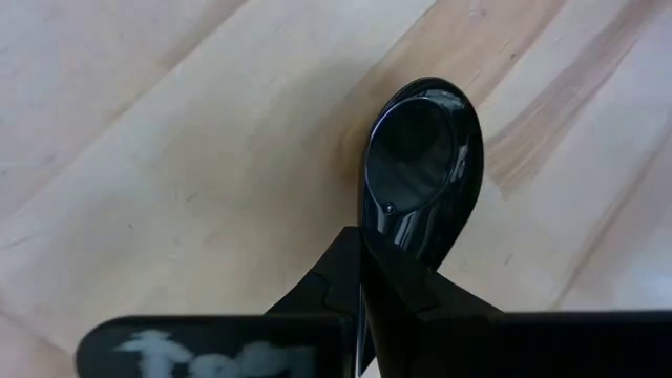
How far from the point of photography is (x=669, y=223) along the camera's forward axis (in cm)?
18.9

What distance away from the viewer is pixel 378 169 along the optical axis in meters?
0.117

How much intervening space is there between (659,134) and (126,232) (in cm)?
25.3

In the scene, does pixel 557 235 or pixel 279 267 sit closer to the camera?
pixel 279 267

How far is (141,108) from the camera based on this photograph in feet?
0.323

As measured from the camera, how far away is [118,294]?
99mm

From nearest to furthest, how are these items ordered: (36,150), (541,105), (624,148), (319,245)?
(36,150), (319,245), (541,105), (624,148)

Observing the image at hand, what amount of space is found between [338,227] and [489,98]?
3.30 inches

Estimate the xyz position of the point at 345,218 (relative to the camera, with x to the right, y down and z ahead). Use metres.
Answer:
(0.004, 0.011, 0.122)

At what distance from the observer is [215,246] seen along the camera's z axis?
0.354 ft

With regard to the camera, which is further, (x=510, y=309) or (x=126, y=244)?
(x=510, y=309)

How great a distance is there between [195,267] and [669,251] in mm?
247

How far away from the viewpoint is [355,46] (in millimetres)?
120

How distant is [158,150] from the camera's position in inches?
3.96

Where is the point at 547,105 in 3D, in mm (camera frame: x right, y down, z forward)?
(96, -37, 153)

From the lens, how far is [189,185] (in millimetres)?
104

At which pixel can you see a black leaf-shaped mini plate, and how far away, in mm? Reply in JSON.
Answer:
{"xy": [426, 158], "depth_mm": 122}

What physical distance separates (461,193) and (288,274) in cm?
7.0
